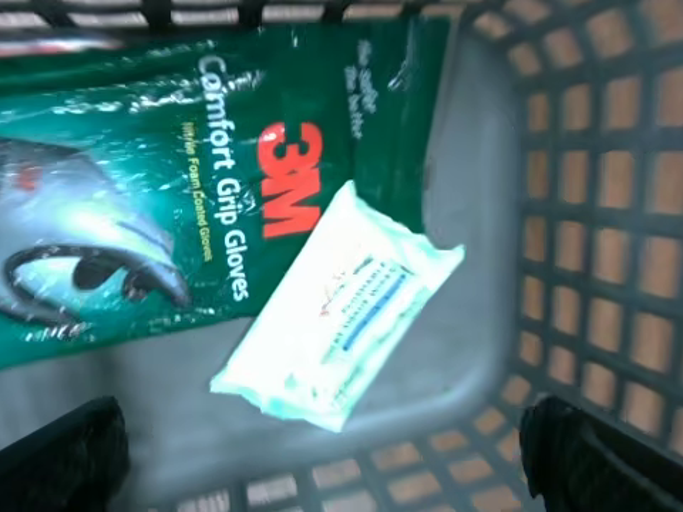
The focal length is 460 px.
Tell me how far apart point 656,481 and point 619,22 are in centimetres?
18.1

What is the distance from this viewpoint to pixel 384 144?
0.22 metres

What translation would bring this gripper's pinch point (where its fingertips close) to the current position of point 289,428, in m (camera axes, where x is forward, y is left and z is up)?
(0.167, 0.027, -0.065)

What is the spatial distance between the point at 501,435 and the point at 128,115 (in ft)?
0.82

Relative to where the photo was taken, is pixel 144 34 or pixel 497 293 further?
pixel 497 293

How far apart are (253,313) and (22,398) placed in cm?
11.9

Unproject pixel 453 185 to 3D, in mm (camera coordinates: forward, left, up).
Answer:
(253, -61, 38)

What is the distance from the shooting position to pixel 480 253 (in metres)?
0.27

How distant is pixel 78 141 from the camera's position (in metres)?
0.17

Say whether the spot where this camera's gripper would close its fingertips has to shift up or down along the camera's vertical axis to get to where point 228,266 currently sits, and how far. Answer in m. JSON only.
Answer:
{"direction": "up", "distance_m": 0.029}

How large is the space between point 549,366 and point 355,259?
5.11 inches

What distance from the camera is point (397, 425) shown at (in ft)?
0.91

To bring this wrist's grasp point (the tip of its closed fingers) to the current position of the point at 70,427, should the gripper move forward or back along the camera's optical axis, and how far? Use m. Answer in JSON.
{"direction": "back", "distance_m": 0.019}

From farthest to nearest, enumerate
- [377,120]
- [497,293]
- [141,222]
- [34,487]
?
[497,293], [377,120], [141,222], [34,487]

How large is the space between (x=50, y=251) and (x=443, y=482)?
219 mm

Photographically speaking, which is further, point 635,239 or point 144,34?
point 635,239

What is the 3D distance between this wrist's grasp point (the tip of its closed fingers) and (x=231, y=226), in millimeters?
131

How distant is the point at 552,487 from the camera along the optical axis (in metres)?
0.09

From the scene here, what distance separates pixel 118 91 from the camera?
16.9 cm

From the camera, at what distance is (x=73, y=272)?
0.626 ft

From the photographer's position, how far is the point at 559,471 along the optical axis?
0.09 meters

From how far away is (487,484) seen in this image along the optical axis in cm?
24.0

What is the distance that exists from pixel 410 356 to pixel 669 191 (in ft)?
0.50

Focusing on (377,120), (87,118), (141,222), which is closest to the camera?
(87,118)

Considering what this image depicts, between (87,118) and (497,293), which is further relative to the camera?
(497,293)

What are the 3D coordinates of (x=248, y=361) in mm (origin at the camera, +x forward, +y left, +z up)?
(225, 46, -52)

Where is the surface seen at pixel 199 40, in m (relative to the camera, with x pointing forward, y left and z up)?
(0.176, 0.055, 0.083)
